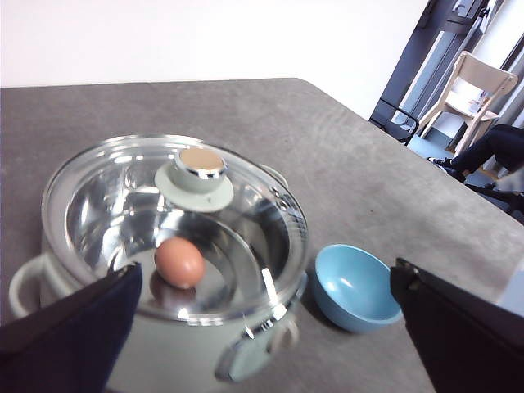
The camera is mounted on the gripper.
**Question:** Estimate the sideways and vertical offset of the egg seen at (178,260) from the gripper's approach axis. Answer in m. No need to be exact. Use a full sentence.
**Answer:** To center the egg seen at (178,260) on the tool axis, the gripper moves 0.09 metres left and 0.11 metres down.

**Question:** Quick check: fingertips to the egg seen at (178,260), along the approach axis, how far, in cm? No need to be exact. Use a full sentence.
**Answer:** The axial distance from the jaws to the egg seen at (178,260) is 20 centimetres.

